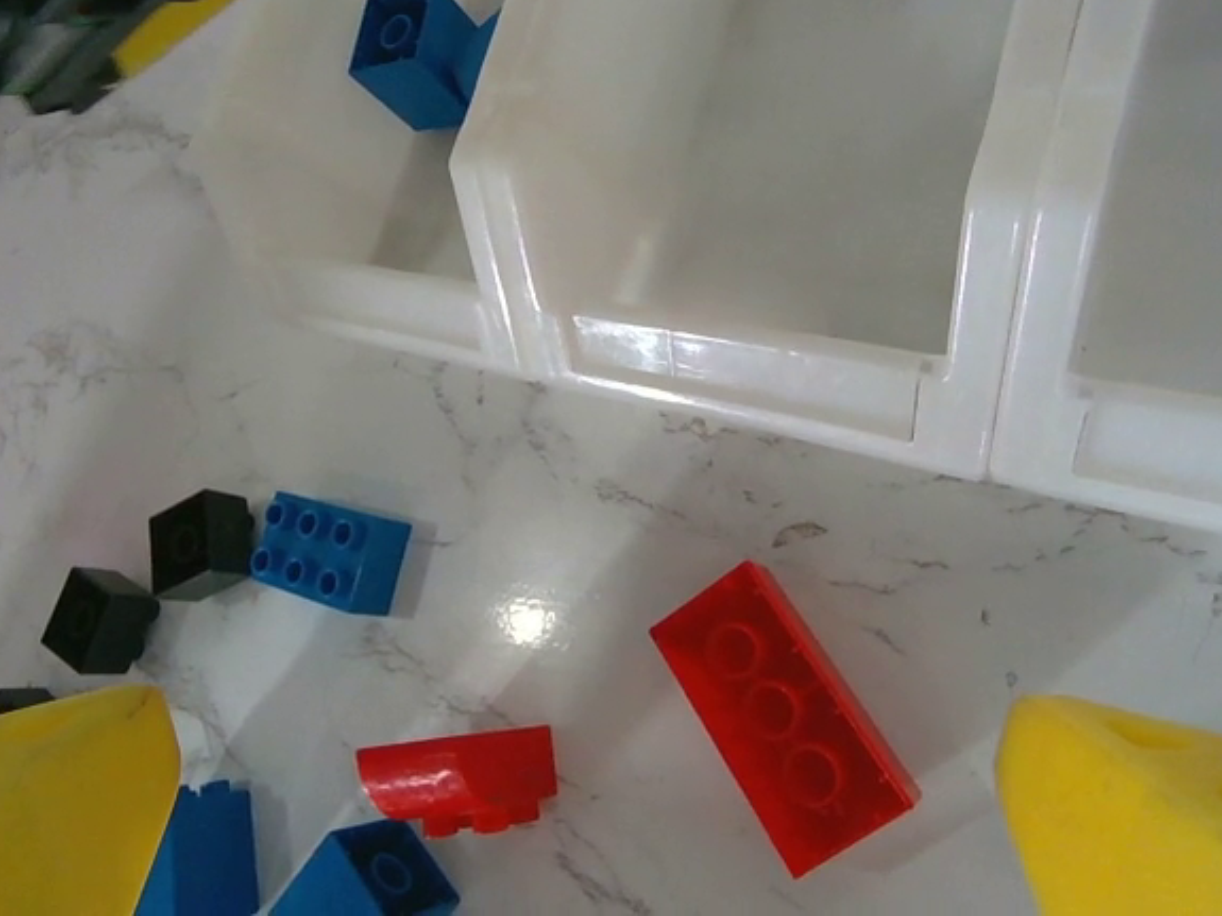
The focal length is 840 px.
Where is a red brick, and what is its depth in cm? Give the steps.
Location: (783, 715)
Edges: (719, 751), (841, 677)
Apparent size = √((841 - 719)² + (751 - 677)²) = 143 px
Physical size ≈ 3.4 cm
Distance from the camera = focal length × physical size / apparent size = 840 × 3.4 / 143 = 20.0 cm
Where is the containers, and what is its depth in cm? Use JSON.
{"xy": [753, 353], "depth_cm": 19.5}
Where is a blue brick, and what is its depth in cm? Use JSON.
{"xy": [409, 49], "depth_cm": 28.7}
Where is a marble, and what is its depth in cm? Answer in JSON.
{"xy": [604, 534], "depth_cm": 25.0}
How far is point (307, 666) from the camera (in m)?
0.289
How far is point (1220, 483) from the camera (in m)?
0.154
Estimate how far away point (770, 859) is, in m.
0.206
